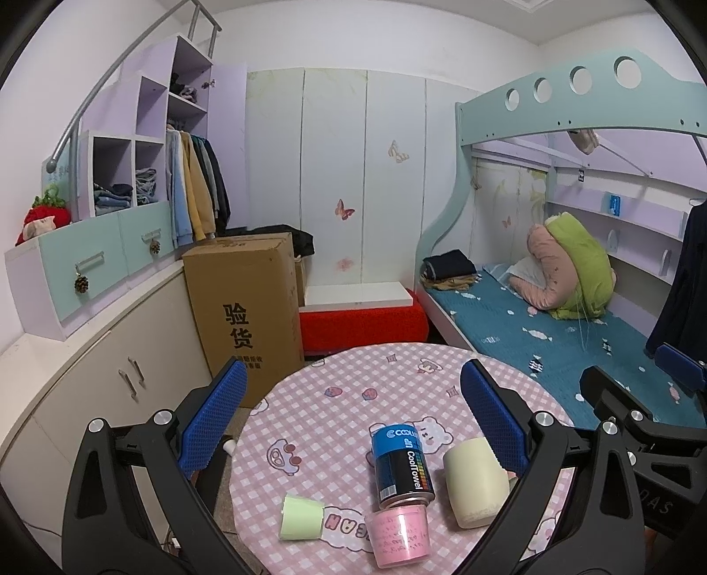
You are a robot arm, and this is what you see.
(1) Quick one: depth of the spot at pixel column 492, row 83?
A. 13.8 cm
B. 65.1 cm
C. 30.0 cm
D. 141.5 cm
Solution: D
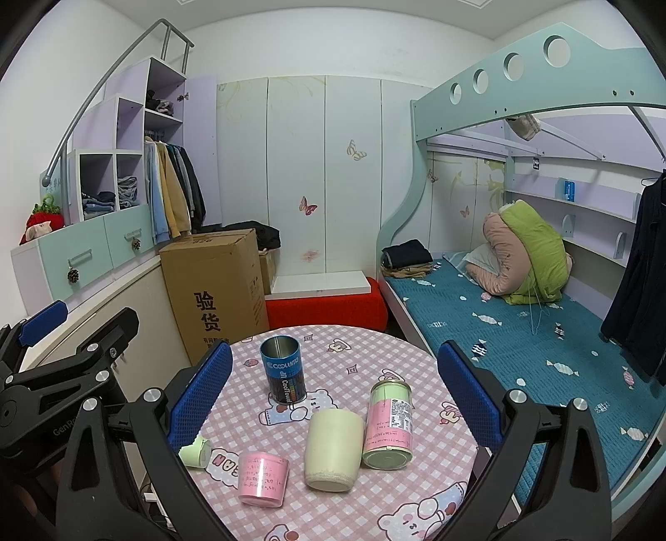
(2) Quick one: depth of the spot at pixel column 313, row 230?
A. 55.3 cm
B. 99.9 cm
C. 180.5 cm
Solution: C
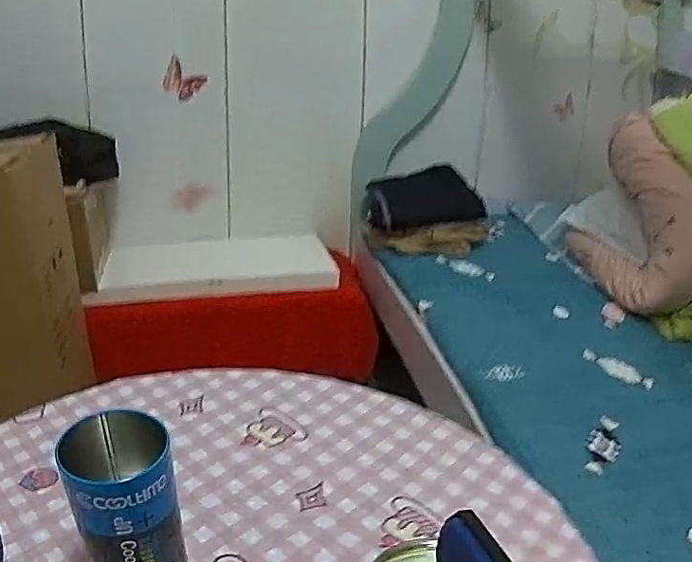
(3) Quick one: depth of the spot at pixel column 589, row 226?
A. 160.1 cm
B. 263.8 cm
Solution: A
